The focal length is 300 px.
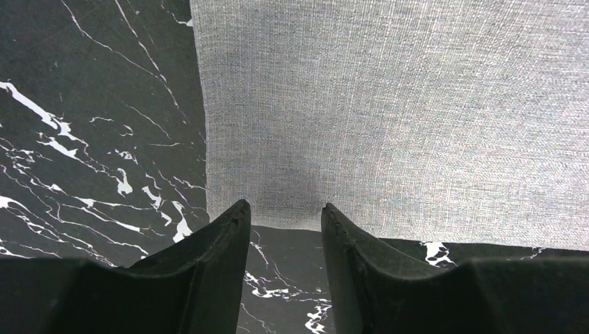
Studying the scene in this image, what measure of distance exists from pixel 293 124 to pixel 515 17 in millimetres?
101

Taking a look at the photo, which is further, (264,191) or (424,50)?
(264,191)

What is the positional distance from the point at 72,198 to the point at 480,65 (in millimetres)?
246

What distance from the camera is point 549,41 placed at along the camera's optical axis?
120mm

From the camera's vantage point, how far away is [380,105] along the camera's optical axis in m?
0.14

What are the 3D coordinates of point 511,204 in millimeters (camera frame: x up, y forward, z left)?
(-20, 174, -130)

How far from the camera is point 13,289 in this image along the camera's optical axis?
32 millimetres

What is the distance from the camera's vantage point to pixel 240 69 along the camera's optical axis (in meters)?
0.14

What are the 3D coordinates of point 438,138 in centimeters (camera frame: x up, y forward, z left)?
(1.6, 15.2, -7.6)

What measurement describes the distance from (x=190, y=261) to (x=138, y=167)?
0.404ft

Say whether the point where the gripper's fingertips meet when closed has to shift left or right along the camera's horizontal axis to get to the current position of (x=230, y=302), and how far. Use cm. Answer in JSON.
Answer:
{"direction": "left", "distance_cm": 1.8}

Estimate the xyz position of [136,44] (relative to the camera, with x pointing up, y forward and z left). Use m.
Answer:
(0.056, 0.134, 0.068)

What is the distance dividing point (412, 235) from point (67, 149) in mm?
217

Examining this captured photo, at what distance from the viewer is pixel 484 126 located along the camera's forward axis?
5.73 inches

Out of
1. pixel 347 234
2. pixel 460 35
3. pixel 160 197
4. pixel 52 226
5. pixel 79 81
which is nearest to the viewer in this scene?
pixel 347 234

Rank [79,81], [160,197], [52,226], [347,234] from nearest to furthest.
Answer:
[347,234] < [79,81] < [160,197] < [52,226]

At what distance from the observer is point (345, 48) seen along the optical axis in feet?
0.42

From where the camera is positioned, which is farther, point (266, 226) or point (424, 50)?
point (266, 226)

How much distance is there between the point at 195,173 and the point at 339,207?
8.9 cm

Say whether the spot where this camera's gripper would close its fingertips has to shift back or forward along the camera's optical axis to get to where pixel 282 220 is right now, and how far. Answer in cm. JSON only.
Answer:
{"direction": "forward", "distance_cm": 4.6}

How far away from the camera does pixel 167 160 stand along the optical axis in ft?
0.57

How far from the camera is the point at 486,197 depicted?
172 mm

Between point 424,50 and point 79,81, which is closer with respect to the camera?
point 424,50

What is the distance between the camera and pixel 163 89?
146 mm

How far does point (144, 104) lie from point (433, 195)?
0.544 ft

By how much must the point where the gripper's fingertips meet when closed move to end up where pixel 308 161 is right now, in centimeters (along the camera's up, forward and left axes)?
(2.3, 1.6, -1.3)

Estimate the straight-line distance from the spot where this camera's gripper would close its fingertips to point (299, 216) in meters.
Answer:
0.04
